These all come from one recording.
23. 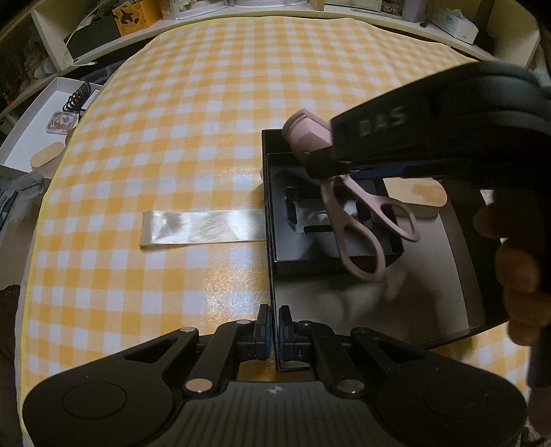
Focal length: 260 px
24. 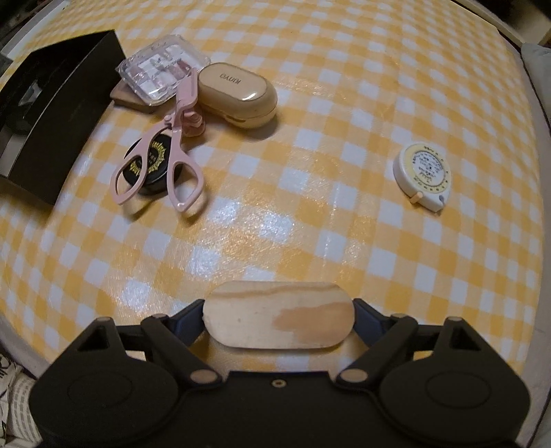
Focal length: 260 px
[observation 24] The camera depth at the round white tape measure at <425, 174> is 176 mm.
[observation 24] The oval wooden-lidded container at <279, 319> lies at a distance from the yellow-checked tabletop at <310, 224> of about 76 mm.
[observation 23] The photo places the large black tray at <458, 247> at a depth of 223 mm.
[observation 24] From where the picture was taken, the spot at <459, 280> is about 172 mm away.
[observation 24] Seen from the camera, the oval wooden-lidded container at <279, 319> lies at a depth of 121 mm.
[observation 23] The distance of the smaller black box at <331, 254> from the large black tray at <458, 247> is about 152 mm.
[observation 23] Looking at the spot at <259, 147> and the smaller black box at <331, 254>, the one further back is the spot at <259, 147>.
